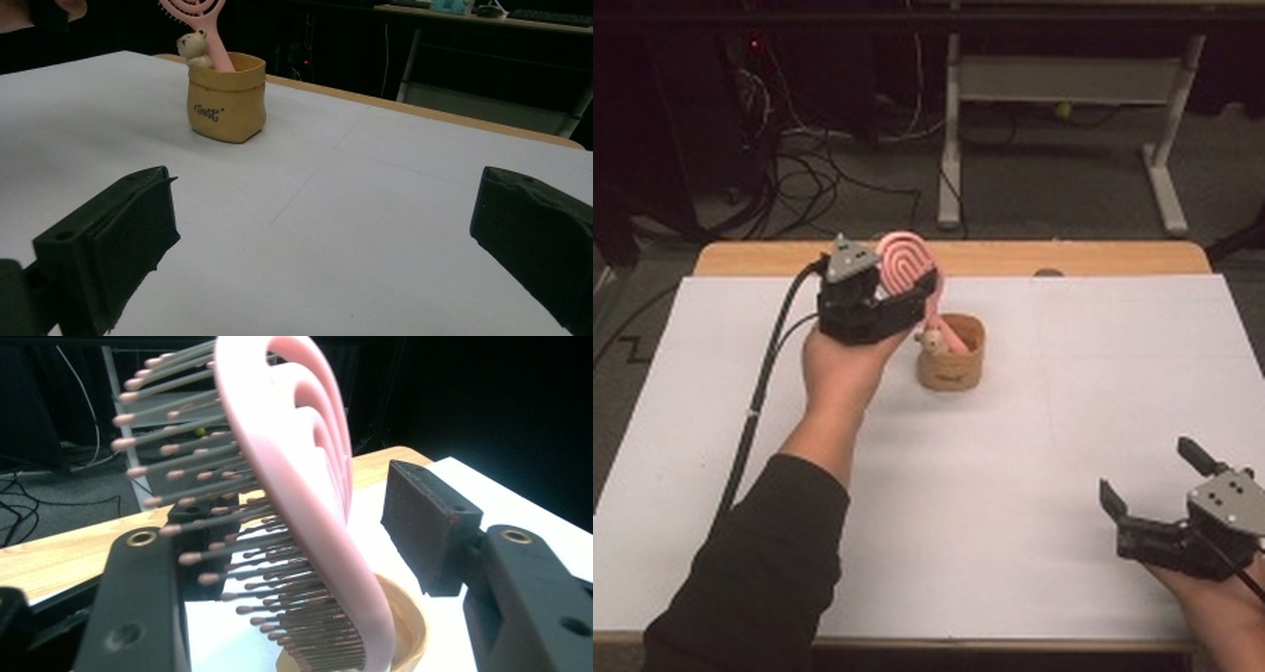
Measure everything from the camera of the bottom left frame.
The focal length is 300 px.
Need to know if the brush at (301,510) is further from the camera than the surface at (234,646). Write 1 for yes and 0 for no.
0
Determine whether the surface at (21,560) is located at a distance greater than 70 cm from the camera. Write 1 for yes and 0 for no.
0
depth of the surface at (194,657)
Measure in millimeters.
221 mm
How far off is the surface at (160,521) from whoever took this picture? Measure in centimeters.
35.5 cm
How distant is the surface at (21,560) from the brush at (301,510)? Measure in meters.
0.356 m
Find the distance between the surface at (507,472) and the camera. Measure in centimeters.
95.0 cm
